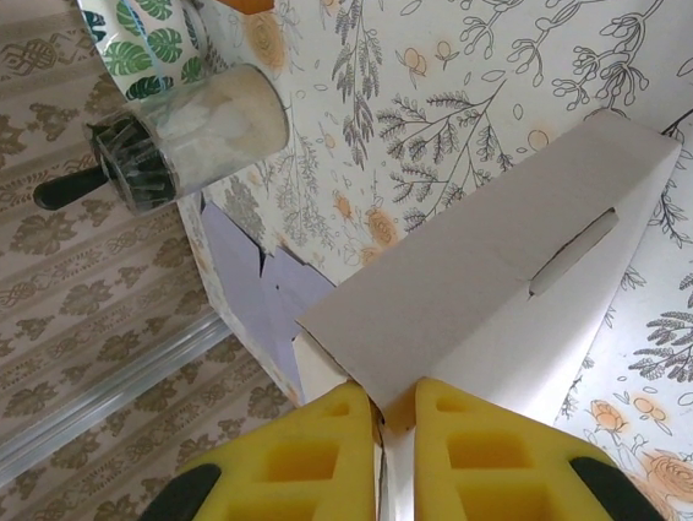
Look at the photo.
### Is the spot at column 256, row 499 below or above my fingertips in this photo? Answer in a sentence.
The spot at column 256, row 499 appears below the fingertips in the photo.

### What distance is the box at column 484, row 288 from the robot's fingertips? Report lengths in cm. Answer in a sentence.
The gap between the jaw tips and the box at column 484, row 288 is about 3.1 centimeters.

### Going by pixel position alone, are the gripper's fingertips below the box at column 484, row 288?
Yes.

